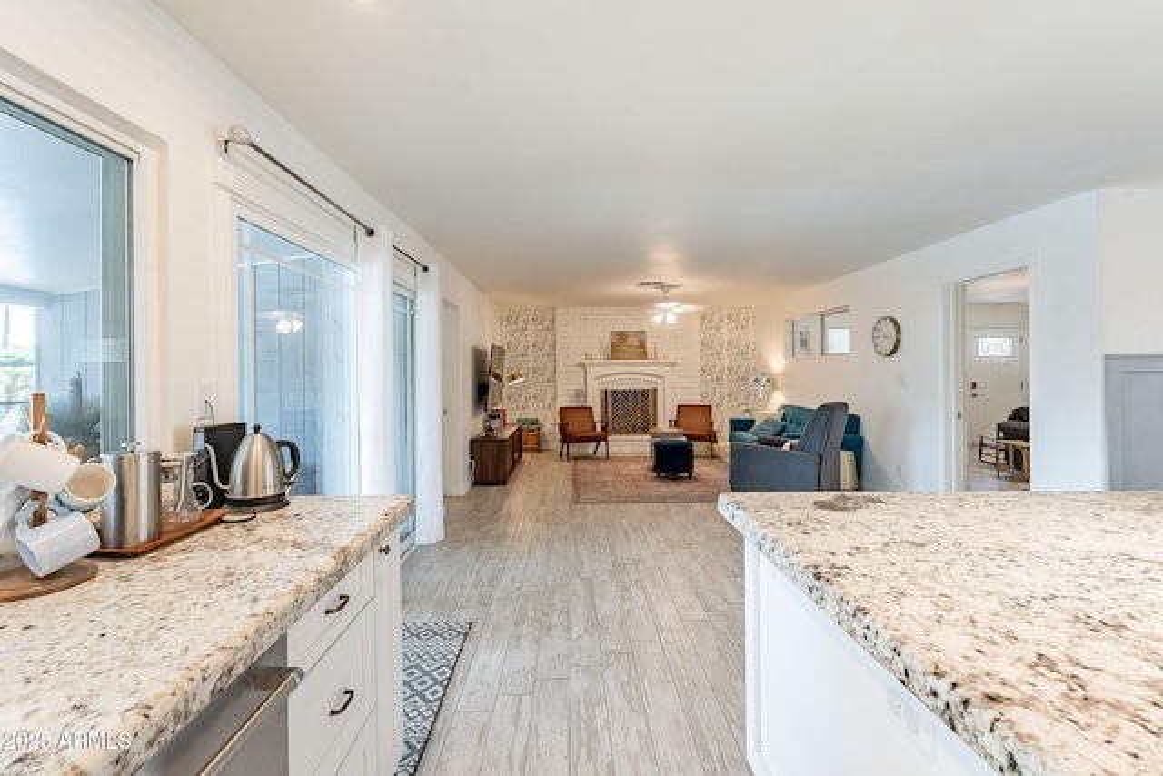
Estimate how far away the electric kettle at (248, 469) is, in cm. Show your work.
Edges: (208, 461), (301, 461)
Actual size: about 27.4 cm
Apparent size = 301 - 208 = 93 px
Focal length: about 530 px
Depth = focal length * actual size / apparent size = 530 * 27.4 / 93 = 156.2 cm
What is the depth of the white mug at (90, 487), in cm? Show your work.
Edges: (104, 464), (70, 509)
Actual size: about 12.1 cm
Apparent size = sqrt((104 - 70)^2 + (509 - 464)^2) = 56 px
Depth = focal length * actual size / apparent size = 530 * 12.1 / 56 = 114.5 cm
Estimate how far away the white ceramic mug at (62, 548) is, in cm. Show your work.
Edges: (20, 558), (91, 522)
Actual size: about 15.1 cm
Apparent size = sqrt((91 - 20)^2 + (558 - 522)^2) = 80 px
Depth = focal length * actual size / apparent size = 530 * 15.1 / 80 = 100.0 cm
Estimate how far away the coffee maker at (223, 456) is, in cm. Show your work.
Edges: (220, 423), (220, 506)
Actual size: about 25.3 cm
Apparent size = 506 - 423 = 83 px
Depth = focal length * actual size / apparent size = 530 * 25.3 / 83 = 161.6 cm
